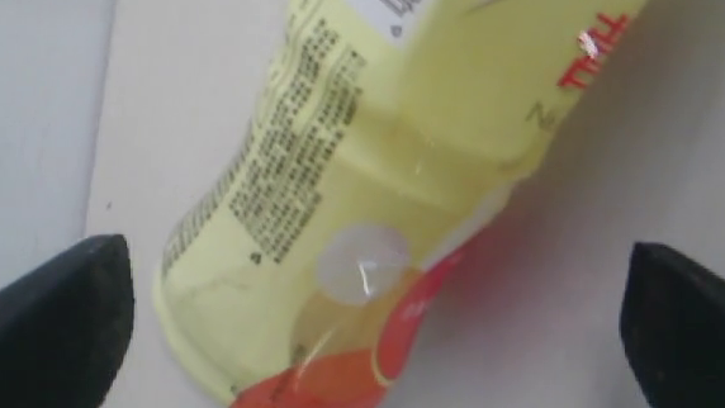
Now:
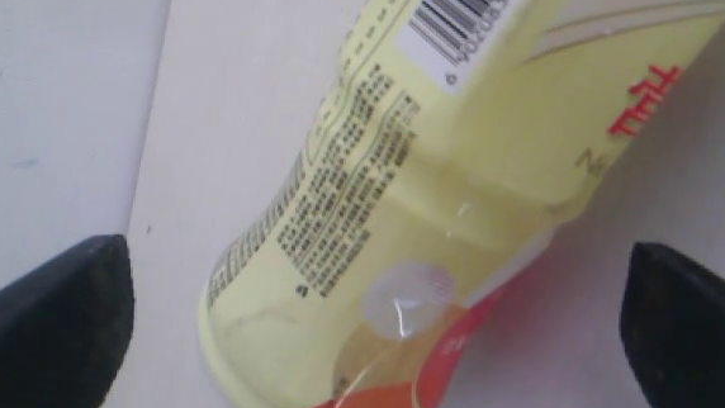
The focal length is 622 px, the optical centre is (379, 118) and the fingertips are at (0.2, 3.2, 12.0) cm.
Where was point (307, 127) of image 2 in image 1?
[256, 90]
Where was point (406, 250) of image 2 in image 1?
[358, 212]
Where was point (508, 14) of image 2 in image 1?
out of view
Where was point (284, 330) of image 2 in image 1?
[239, 298]
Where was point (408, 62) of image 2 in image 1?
[353, 15]
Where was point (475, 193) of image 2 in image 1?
[426, 151]
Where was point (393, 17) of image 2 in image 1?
out of view
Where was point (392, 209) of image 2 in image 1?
[342, 170]
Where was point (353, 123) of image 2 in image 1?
[301, 81]
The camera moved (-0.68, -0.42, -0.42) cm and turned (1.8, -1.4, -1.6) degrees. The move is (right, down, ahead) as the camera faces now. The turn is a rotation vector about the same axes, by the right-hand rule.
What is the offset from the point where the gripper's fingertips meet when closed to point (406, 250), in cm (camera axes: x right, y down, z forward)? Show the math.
In image 1: (358, 212)
Lens distortion: small
Without the rotation = (358, 212) rotated by (-1.8, 1.4, 1.6) degrees = (370, 232)
Shift in x = 370 − 406 = -36 px
Pixels from centre = 370 − 379 = -9 px
Depth = (focal length × move right − pixels from centre × move ahead) / shift = (622 × (-0.68) − (-9) × (-0.42)) / (-36) = (-422.96 − 3.78) / (-36) = -426.74 / (-36) = 11.9 cm
Right of the camera = (x − centre x) × depth / focal length = (406 − 379) × 11.9 / 622 = 0.5 cm
Down from the camera = (y − centre y) × depth / focal length = (250 − 118) × 11.9 / 622 = 2.5 cm
From the fingertips = (right, down, depth) − fingertips = (0.5, 2.5, 11.9) − (0.2, 3.2, 12.0) = (0.3, -0.7, -0.1) cm
Between the fingers? yes
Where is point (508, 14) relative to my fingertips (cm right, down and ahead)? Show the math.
In image 1: out of view, so can't triangulate
Depth by eye ≈ 10.2 cm
Right of the camera = (x − centre x) × depth / focal length = (508 − 379) × 10.2 / 622 = 2.1 cm
Down from the camera = (y − centre y) × depth / focal length = (14 − 118) × 10.2 / 622 = -1.7 cm
From the fingertips = (right, down, depth) − fingertips = (2.1, -1.7, 10.2) − (0.2, 3.2, 12.0) = (1.9, -4.9, -1.8) cm
Between the fingers? no
